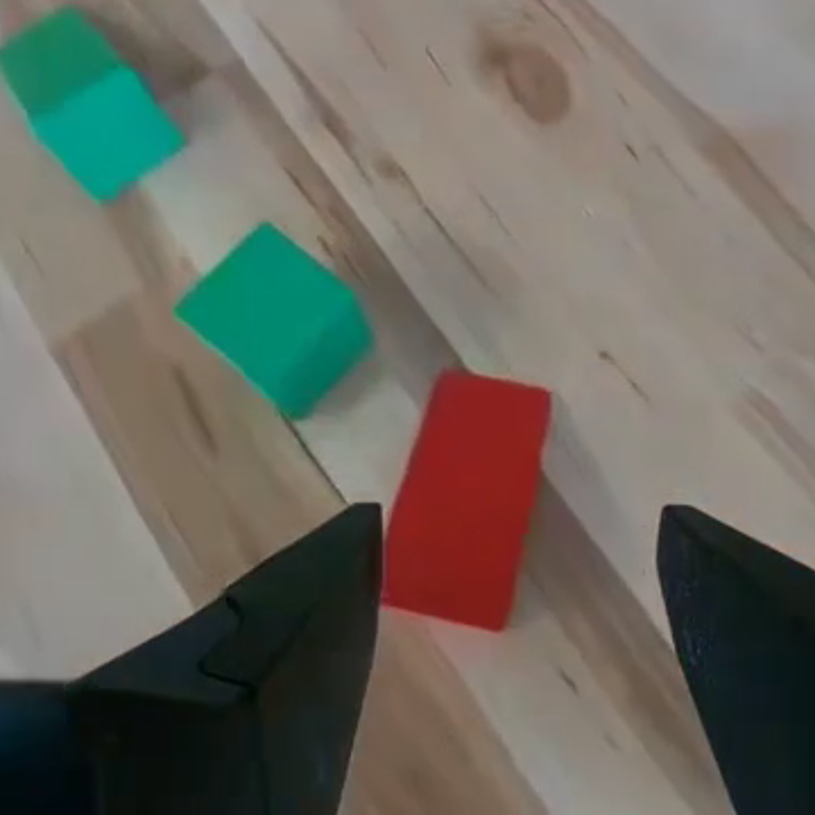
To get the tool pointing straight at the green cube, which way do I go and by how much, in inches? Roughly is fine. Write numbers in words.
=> Left two inches, up one inch
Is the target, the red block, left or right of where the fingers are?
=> Left
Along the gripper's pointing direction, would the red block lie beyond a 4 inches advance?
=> No
